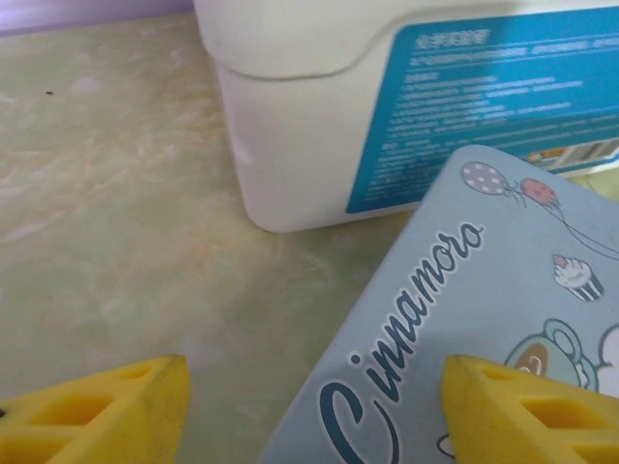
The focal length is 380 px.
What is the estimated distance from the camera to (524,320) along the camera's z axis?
0.104m

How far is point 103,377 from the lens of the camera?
0.077 metres

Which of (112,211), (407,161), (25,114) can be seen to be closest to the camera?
(407,161)

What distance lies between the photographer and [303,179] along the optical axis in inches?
6.40

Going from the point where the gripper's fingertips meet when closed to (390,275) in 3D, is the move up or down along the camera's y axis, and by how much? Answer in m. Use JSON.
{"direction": "up", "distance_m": 0.017}

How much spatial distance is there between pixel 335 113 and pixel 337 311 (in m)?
0.096

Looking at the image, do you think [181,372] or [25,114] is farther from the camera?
[25,114]

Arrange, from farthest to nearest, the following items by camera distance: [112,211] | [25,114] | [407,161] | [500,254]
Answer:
[25,114], [112,211], [407,161], [500,254]

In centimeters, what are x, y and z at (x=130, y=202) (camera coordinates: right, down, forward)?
(-10.2, -1.7, 21.5)

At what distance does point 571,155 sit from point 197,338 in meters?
0.223

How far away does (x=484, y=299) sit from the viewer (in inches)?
4.22

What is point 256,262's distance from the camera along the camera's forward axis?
7.80 inches

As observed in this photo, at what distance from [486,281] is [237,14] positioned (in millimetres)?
101

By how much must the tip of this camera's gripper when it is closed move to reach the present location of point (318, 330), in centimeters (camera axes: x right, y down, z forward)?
(0.3, 1.7, 8.4)

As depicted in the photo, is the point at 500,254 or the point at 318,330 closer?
the point at 500,254

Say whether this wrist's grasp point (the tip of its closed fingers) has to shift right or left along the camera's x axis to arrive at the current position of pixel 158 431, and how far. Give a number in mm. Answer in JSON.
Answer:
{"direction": "left", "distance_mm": 32}

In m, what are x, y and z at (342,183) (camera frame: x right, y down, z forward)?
(0.015, -0.022, 0.172)

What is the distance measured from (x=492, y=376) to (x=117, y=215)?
0.652 ft

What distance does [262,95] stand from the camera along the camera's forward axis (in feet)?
0.399

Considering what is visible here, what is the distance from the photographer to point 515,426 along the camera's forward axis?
0.062m

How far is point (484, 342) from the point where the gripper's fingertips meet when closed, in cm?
4.5

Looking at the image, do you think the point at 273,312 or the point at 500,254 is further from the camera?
the point at 273,312

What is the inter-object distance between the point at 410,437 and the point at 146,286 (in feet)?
0.470

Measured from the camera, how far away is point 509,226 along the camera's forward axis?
12.4 centimetres

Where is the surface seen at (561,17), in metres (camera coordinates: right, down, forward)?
(0.086, -0.073, 0.128)

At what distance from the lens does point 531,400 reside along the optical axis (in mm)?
70

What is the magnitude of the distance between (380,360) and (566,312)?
0.184 feet
